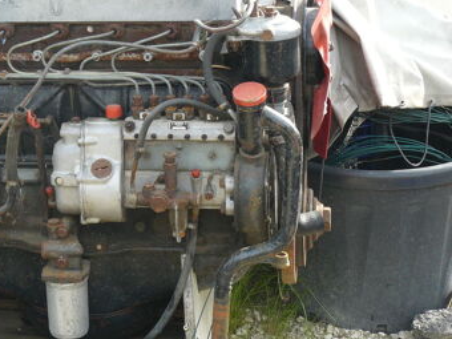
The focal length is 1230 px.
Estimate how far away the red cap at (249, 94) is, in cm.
245.6
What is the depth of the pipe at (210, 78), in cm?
251.4
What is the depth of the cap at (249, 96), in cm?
245.6
